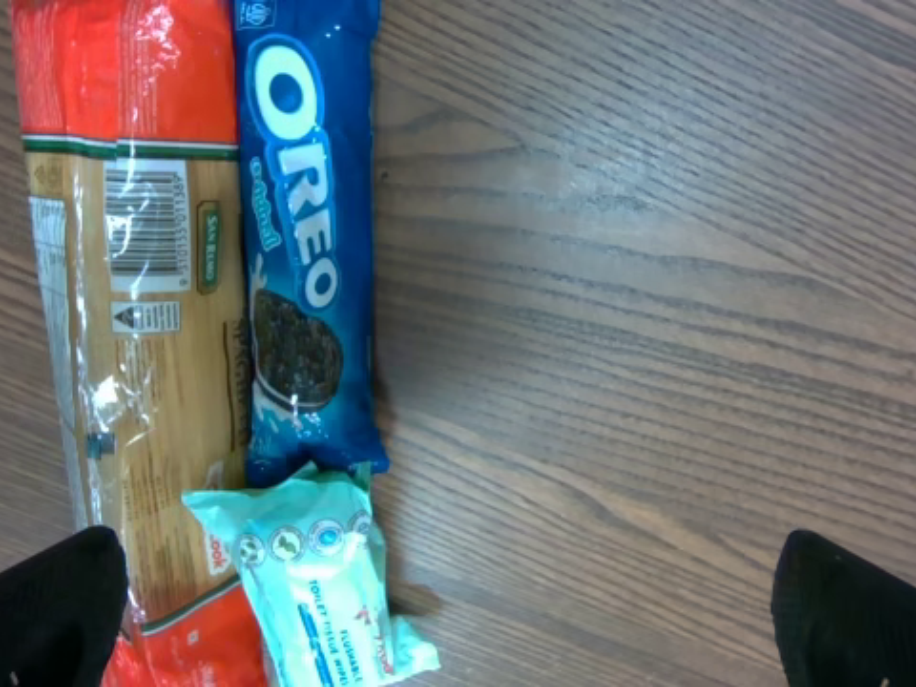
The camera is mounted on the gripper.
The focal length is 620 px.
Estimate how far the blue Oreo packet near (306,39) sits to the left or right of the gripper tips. Left by 4 cm.
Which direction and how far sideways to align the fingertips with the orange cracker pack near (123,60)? Left by 10 cm.
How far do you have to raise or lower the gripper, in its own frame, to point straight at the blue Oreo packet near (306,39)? Up by 7 cm.
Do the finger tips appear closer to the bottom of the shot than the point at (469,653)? No.
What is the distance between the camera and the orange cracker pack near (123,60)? About 19 cm.
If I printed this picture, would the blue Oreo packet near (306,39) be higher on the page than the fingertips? Yes.
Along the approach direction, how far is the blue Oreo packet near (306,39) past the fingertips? About 15 cm.
